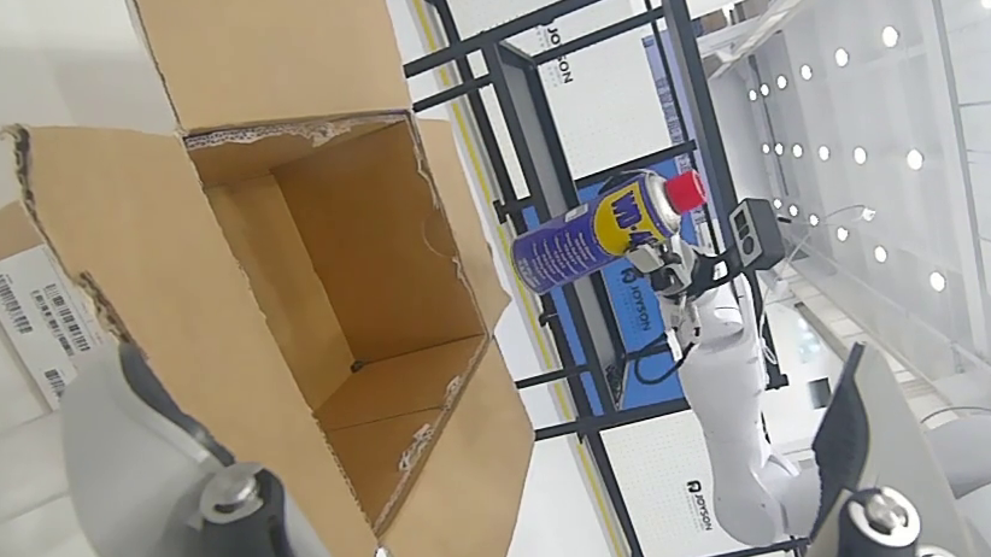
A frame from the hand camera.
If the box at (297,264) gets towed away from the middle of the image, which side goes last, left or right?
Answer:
right
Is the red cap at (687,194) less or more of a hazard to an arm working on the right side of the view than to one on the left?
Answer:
more
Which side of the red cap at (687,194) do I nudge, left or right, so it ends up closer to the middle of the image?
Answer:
right
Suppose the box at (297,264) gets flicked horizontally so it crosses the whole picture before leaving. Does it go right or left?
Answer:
right
